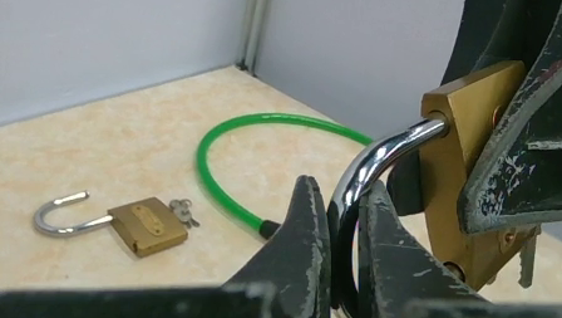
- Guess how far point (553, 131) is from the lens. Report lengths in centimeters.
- 16.6 cm
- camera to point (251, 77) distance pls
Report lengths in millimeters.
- 924 mm
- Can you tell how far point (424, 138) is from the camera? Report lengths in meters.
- 0.148 m
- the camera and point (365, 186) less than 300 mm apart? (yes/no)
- yes
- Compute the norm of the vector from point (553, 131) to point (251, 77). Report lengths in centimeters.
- 78.2 cm
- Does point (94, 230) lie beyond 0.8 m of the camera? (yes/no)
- no
